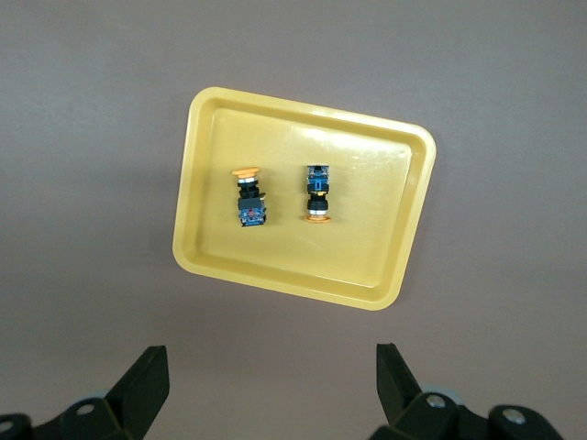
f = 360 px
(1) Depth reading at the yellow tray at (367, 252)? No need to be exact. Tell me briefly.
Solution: 52 cm, roughly.
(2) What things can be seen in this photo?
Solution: A yellow tray, two small blue, black and orange parts, and black gripper fingers
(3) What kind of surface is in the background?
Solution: A plain grey surface
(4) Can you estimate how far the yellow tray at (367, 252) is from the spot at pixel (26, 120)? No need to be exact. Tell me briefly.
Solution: 55 cm
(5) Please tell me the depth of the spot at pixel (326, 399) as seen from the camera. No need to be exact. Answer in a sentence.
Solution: The depth is 57 cm.
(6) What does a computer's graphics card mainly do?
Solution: It processes and produces the images shown on the screen.
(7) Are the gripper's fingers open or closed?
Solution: The gripper's fingers are open, with a wide gap between them.
